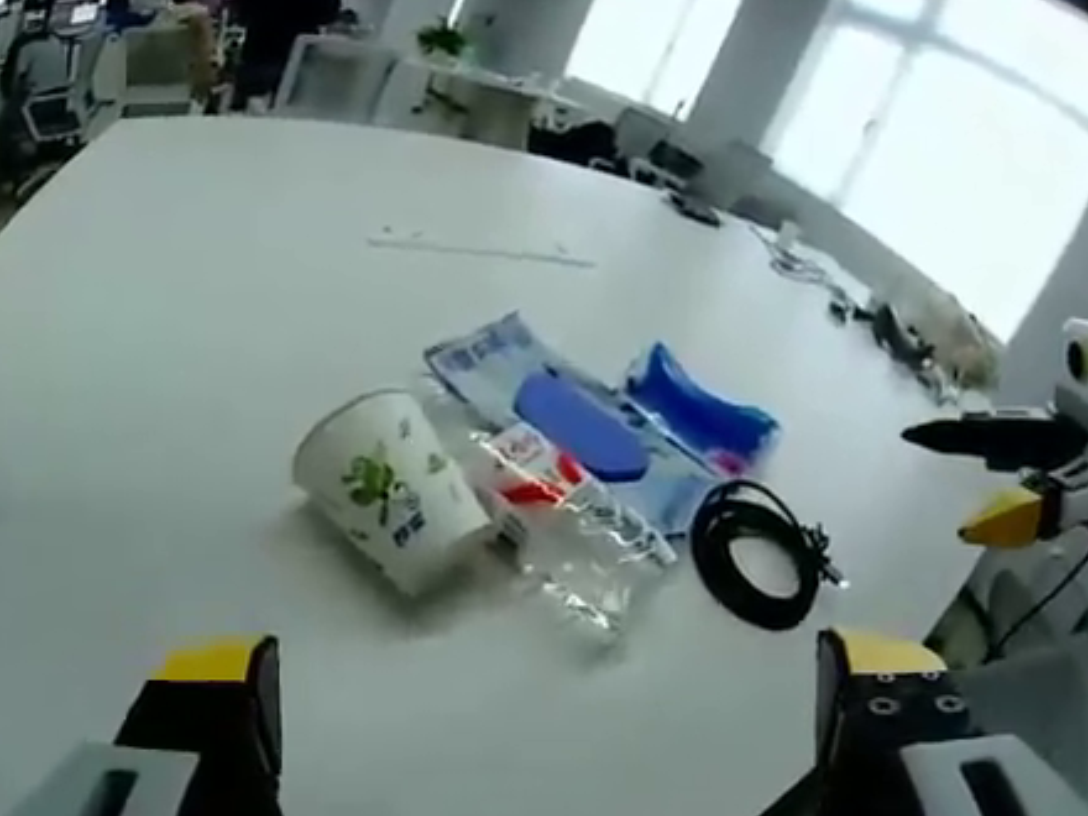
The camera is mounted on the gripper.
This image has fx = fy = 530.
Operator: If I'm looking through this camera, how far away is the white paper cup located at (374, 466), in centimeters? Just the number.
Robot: 21.9
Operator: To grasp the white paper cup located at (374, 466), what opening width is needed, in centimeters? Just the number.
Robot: 5.9
